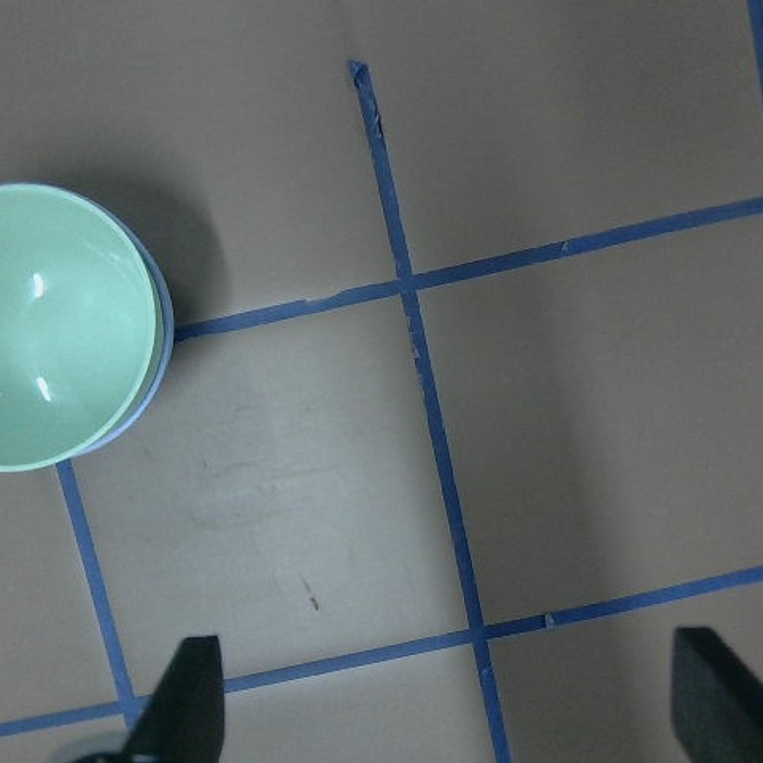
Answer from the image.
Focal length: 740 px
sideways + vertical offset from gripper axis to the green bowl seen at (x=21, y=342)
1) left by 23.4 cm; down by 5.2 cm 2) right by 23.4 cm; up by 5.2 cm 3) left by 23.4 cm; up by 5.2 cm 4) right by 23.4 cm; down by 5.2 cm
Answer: 3) left by 23.4 cm; up by 5.2 cm
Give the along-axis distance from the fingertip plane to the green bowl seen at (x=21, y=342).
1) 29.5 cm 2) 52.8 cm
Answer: 1) 29.5 cm
